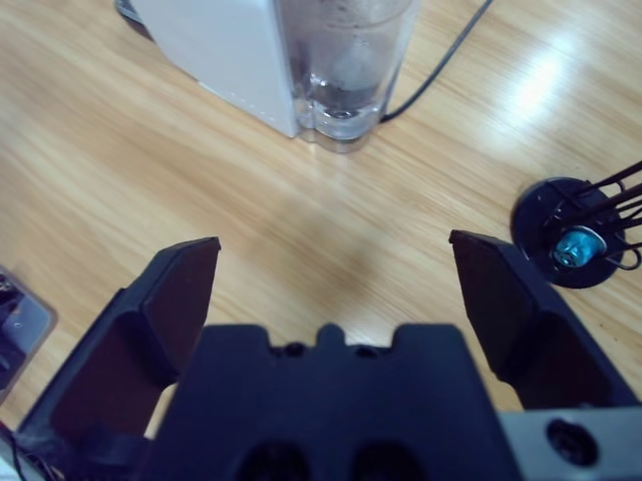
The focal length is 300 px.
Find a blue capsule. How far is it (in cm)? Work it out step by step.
Pixel: (574, 246)
Edges: (567, 232), (588, 263)
Span in the image = √((588 − 567)² + (263 − 232)²) = 37 px
Actual span ≈ 3.1 cm
Distance = focal length × actual span / span in the image = 300 × 3.1 / 37 = 25.1 cm
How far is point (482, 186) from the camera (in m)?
0.30
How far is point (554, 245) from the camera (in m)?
0.28
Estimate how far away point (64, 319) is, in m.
0.28
